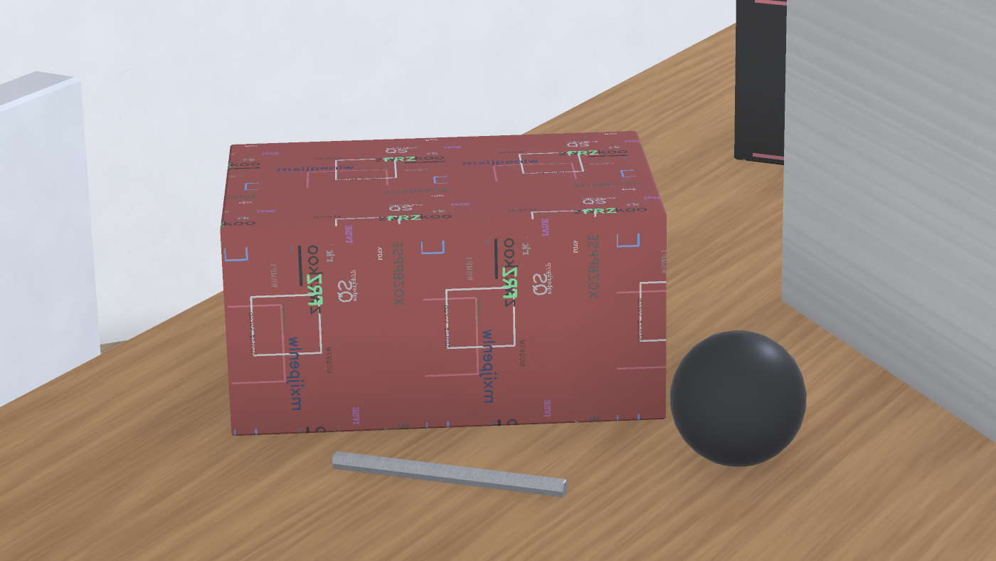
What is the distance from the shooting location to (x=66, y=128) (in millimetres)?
2535

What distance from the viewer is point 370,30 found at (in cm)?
336.3

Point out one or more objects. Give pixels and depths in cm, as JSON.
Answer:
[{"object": "ball", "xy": [738, 398], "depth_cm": 77.9}]

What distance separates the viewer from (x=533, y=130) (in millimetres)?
1125

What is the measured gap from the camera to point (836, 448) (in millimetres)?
813

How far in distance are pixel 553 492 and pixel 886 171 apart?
15.7 cm

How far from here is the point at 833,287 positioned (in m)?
0.896

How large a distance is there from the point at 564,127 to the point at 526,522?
383 millimetres

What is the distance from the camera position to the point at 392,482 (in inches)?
31.34

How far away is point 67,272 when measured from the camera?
257.1cm

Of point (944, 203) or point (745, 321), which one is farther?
point (745, 321)

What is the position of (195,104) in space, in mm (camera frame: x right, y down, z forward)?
(-365, -213, 3305)

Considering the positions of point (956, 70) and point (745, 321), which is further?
point (745, 321)

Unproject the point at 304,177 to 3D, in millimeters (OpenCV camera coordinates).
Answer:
(-60, -32, 850)

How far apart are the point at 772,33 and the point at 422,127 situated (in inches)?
93.84

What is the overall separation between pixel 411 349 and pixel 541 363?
0.130 feet

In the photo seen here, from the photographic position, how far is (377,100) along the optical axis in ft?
11.140

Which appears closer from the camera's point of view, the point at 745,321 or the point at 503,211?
the point at 503,211
